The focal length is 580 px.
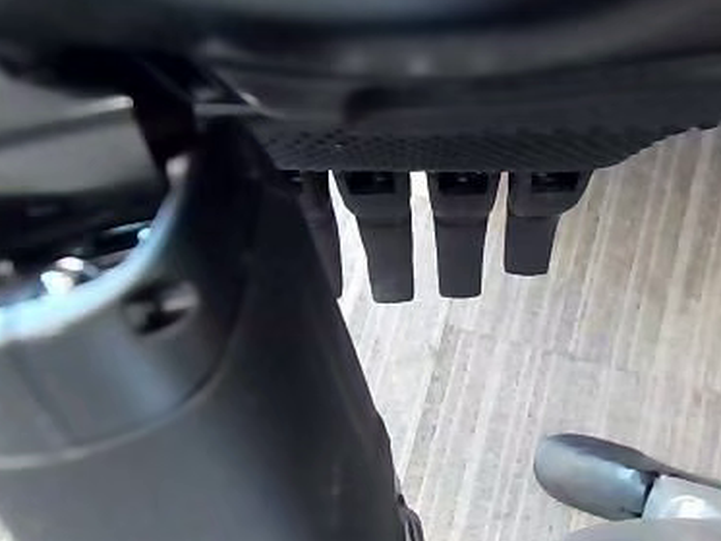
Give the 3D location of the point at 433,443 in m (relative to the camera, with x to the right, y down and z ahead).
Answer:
(0.077, 0.177, 0.601)

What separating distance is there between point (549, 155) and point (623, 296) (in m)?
0.544

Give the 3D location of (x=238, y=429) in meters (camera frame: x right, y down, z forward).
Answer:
(-0.013, 0.017, 0.066)

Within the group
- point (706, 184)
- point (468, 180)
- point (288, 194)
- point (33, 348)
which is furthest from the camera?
point (706, 184)

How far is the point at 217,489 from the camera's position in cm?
6.6

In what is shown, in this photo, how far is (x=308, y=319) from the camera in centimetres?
7.4

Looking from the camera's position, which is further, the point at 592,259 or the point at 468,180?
the point at 592,259

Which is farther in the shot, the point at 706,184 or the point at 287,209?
the point at 706,184

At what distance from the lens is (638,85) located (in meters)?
0.056

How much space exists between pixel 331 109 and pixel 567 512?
23.16 inches

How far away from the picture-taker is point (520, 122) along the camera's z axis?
64 millimetres

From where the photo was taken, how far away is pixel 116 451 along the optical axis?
0.198 feet

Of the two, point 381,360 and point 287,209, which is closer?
point 287,209

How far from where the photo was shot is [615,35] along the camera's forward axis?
0.166ft

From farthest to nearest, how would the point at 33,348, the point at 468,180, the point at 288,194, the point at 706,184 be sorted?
1. the point at 706,184
2. the point at 468,180
3. the point at 288,194
4. the point at 33,348

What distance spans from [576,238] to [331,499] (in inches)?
21.96

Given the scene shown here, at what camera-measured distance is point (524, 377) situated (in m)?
0.581

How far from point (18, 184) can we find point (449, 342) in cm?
56.9

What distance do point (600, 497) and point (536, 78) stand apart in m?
0.523

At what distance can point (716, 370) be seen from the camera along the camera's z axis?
0.533m

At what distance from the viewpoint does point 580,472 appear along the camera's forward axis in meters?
0.502

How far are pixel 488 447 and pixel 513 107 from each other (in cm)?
57.2

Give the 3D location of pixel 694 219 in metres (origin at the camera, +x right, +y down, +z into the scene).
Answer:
(0.347, -0.052, 0.557)
